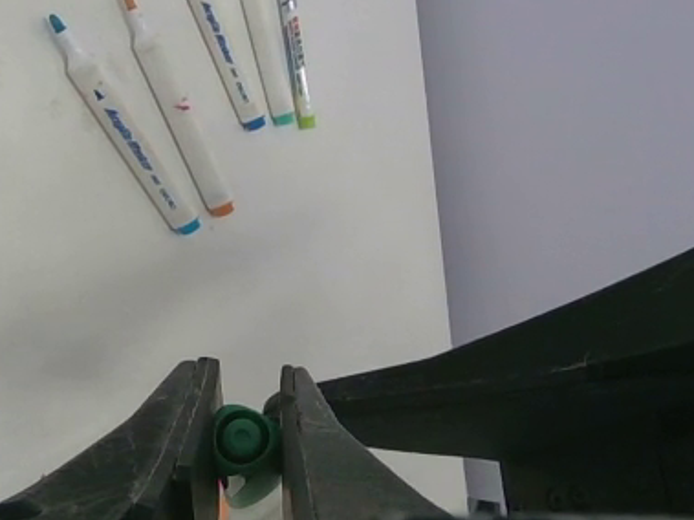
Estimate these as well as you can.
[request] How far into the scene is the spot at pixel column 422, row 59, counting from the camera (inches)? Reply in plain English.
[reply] The spot at pixel column 422, row 59 has a depth from the camera of 29.5 inches.
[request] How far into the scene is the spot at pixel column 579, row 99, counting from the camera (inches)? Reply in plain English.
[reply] The spot at pixel column 579, row 99 has a depth from the camera of 27.6 inches.
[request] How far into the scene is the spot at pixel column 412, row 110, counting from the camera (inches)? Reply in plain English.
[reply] The spot at pixel column 412, row 110 has a depth from the camera of 26.2 inches.
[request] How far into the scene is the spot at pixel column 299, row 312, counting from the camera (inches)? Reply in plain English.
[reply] The spot at pixel column 299, row 312 has a depth from the camera of 17.2 inches.
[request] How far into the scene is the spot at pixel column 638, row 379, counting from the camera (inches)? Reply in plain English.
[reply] The spot at pixel column 638, row 379 has a depth from the camera of 6.2 inches.
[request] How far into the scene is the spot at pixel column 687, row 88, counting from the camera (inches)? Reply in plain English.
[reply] The spot at pixel column 687, row 88 has a depth from the camera of 26.1 inches.
